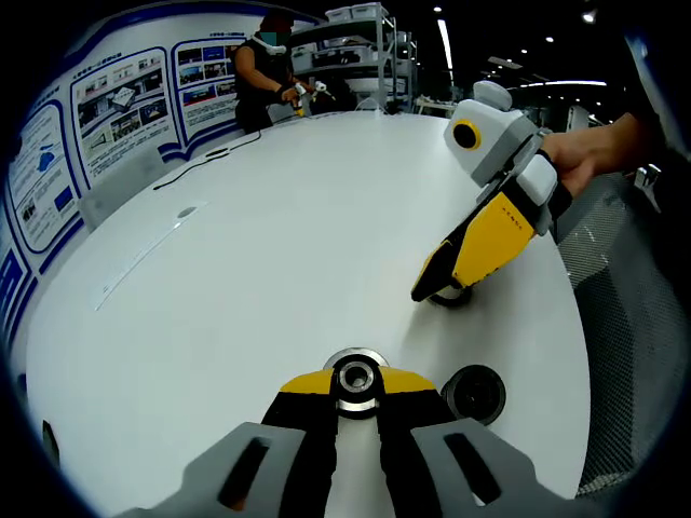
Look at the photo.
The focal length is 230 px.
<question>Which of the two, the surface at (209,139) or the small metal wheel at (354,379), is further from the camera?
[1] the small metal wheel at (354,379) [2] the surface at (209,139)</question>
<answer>2</answer>
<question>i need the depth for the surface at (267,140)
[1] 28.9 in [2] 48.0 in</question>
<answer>1</answer>
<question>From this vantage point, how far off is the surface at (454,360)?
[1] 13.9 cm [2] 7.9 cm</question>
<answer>1</answer>
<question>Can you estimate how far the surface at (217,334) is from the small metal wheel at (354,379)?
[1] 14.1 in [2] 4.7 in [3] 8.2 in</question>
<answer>2</answer>
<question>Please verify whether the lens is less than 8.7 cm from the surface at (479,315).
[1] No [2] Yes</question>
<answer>1</answer>
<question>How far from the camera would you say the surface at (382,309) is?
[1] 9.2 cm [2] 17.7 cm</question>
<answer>2</answer>
